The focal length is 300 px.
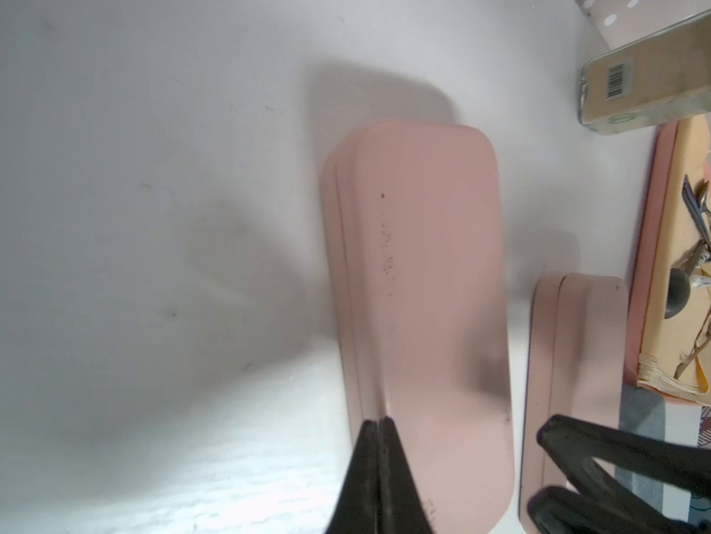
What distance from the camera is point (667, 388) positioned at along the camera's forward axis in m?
0.33

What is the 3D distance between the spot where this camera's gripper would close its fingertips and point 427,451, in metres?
0.02

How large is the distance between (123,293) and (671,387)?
0.53m

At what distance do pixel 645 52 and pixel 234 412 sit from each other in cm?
27.8

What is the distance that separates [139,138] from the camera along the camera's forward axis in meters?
0.09

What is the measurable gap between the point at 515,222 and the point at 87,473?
0.663ft

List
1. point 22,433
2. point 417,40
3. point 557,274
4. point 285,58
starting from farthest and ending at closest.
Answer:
1. point 557,274
2. point 417,40
3. point 285,58
4. point 22,433

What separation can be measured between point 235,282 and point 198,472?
0.06 m

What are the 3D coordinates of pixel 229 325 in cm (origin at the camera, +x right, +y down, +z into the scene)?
(-4.0, 1.7, 10.0)

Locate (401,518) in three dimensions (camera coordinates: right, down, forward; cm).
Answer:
(0.9, 4.7, 6.1)

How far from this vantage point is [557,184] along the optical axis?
0.628 feet

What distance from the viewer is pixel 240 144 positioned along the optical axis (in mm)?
97

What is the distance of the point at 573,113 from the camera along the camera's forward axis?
0.20 metres

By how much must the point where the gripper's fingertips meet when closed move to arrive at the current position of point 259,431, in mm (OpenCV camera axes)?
(-40, 5, 11)

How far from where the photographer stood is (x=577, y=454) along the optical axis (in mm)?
115

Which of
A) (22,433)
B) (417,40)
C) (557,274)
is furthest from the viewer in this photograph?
(557,274)

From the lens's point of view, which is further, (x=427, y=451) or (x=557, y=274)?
(x=557, y=274)

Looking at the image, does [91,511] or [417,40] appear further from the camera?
[417,40]

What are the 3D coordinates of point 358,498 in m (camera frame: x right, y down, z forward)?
(0.001, 0.047, 0.066)

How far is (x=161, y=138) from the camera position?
0.09 metres

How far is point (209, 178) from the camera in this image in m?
0.09

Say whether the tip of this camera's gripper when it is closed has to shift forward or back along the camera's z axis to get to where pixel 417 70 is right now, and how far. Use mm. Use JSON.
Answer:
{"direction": "forward", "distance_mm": 31}

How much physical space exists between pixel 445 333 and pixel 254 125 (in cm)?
9.2

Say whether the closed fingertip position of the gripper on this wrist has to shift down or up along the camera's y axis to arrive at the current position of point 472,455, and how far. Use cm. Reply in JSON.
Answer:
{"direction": "down", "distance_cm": 2.1}

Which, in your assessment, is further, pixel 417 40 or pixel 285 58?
pixel 417 40

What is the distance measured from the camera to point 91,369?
0.277ft
